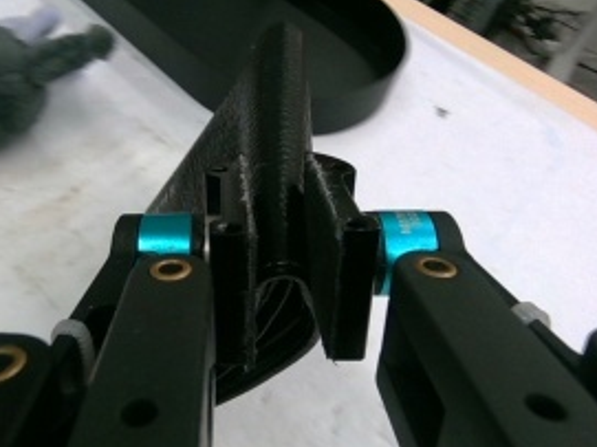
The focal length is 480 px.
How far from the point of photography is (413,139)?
0.302 meters

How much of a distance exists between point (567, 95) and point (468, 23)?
138.6 cm

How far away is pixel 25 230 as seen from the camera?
0.202 m

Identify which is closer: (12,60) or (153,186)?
(12,60)

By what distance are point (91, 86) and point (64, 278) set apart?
129 mm

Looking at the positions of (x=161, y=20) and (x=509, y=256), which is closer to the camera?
(x=509, y=256)

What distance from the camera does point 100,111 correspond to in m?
0.257

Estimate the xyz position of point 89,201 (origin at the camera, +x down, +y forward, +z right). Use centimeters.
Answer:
(-1.1, 22.0, -10.1)

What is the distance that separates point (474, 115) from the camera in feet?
1.084

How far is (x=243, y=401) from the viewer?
0.598 ft

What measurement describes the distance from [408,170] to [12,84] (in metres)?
0.209

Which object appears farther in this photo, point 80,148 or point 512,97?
point 512,97

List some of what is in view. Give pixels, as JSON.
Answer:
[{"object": "wallet", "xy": [256, 168]}]

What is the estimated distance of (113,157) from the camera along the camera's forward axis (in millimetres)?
239

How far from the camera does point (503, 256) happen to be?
0.260 m

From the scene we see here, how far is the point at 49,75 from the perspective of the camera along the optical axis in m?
0.202

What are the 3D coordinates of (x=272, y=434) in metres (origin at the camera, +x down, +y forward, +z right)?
(0.079, 0.178, -0.010)

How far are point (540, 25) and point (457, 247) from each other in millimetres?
2041
